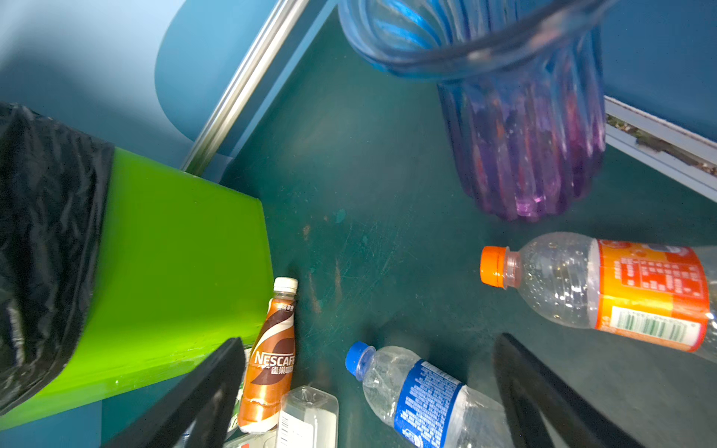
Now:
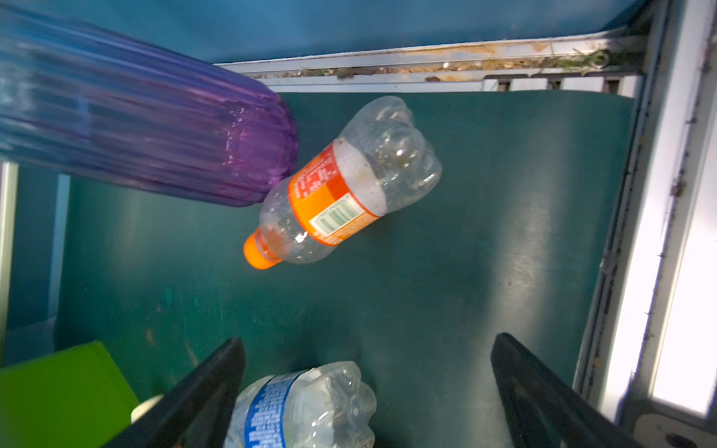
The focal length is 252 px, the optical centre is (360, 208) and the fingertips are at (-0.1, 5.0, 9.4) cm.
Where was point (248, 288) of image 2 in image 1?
[424, 267]
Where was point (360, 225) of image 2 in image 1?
[659, 343]
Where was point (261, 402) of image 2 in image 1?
[422, 380]
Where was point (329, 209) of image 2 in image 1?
[653, 317]
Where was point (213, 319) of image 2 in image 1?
[373, 264]
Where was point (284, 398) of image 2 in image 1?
[452, 399]
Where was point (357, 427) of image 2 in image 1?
out of view
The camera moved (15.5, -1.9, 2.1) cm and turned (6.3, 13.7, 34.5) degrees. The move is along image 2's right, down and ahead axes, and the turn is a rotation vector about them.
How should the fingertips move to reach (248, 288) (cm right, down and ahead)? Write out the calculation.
Same point in image 1: (424, 267)
Lens distortion: small
Without the rotation = (424, 267) rotated by (-6.3, -13.7, -34.5) degrees = (396, 263)
Parallax in x = 396 - 248 = 148 px
Pixels from centre = 396 - 360 = 36 px
Depth = (focal length × move right - pixels from centre × move ahead) / parallax = (252 × 15.5 - 36 × 2.1) / 148 = (3906 - 75.6) / 148 = 3830.4 / 148 = 25.9 cm
Right of the camera ≈ -11.5 cm
Down from the camera ≈ 7.7 cm
Offset = (right, down, depth) - fingertips = (-11.5, 7.7, 25.9) - (-0.1, 5.0, 9.4) = (-11.4, 2.7, 16.5) cm
Is that point where the fingertips would close? no
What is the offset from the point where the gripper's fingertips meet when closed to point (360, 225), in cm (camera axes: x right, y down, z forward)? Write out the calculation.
Same point in image 1: (659, 343)
Lens distortion: small
Without the rotation = (659, 343) rotated by (-6.3, -13.7, -34.5) degrees = (574, 200)
Parallax in x = 574 - 360 = 214 px
Pixels from centre = 574 - 360 = 214 px
Depth = (focal length × move right - pixels from centre × move ahead) / parallax = (252 × 15.5 - 214 × 2.1) / 214 = (3906 - 449.4) / 214 = 3456.6 / 214 = 16.2 cm
Right of the camera = (x - centre x) × depth / focal length = (360 - 360) × 16.2 / 252 = 0.0 cm
Down from the camera = (y - centre y) × depth / focal length = (225 - 208) × 16.2 / 252 = 1.1 cm
Offset = (right, down, depth) - fingertips = (0.0, 1.1, 16.2) - (-0.1, 5.0, 9.4) = (0.1, -3.9, 6.8) cm
Is that point where the fingertips would close? no
